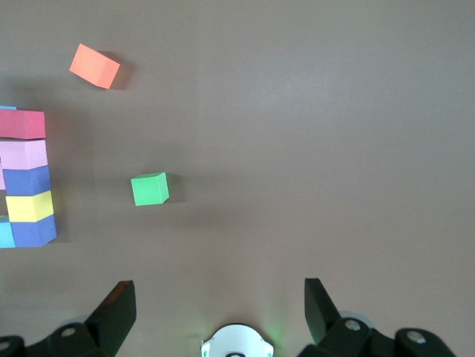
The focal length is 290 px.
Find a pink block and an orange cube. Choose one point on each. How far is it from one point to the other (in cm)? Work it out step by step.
Pink block: pixel (18, 155), depth: about 61.0 cm
Orange cube: pixel (96, 68), depth: about 57.6 cm
Difference in the image plane: about 25.3 cm
Depth difference = 61.0 - 57.6 = 3.4 cm
Straight-line distance = sqrt(difference in the image plane^2 + depth difference^2) = sqrt(25.3^2 + 3.4^2) = 25.5 cm
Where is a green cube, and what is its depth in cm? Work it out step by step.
Pixel: (149, 186)
Edge pixels: (132, 192), (167, 186)
Apparent size = sqrt((167 - 132)^2 + (192 - 186)^2) = 36 px
Actual size: about 7.5 cm
Distance from the camera = focal length * actual size / apparent size = 290 * 7.5 / 36 = 60.4 cm
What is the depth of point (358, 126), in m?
0.640
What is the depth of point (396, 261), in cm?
70.0
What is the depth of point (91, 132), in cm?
66.1
